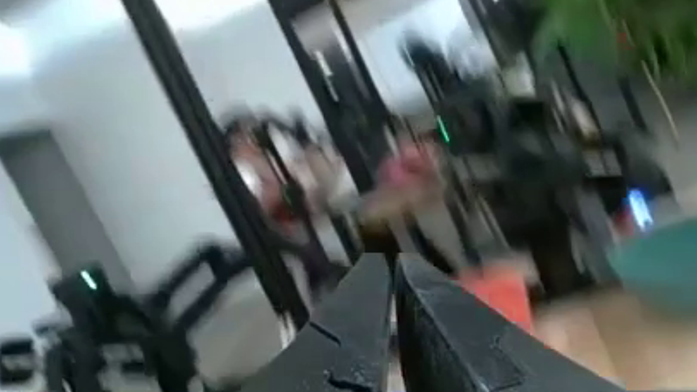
further back: the surface at (384, 334) or the surface at (49, 236) ... the surface at (49, 236)
the surface at (238, 196) z-depth ... 0.79m
farther from camera (the surface at (212, 143) vs the surface at (136, 147)) ... the surface at (136, 147)
the surface at (231, 217) depth estimate ... 0.80m
the surface at (579, 324) z-depth ... 0.51m
